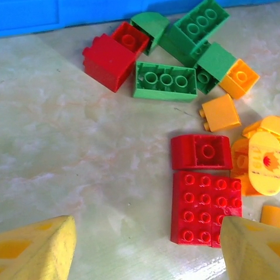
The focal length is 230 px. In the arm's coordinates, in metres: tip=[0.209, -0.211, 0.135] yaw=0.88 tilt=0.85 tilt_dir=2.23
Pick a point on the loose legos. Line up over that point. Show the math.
Loose legos: at (200, 152)
Where the gripper would land: (115, 214)
Offset right in the image ≈ 0.076 m
Offset up in the image ≈ 0.057 m
Image right, in the arm's axes = (cos(yaw), sin(yaw)) = (cos(0.88), sin(0.88)) = (0.637, 0.771)
Image up, in the arm's axes = (-sin(yaw), cos(yaw)) = (-0.771, 0.637)
Move = offset right * image right + offset up * image up = 0.076 * (0.637, 0.771) + 0.057 * (-0.771, 0.637) = (0.004, 0.095) m
Goal = tip + move = (0.209, -0.211) + (0.004, 0.095) = (0.213, -0.116) m
Length of the move = sqrt(0.004^2 + 0.095^2) = 0.095 m
Already lined up (within 0.02 m)? 0.095 >= 0.02, so no
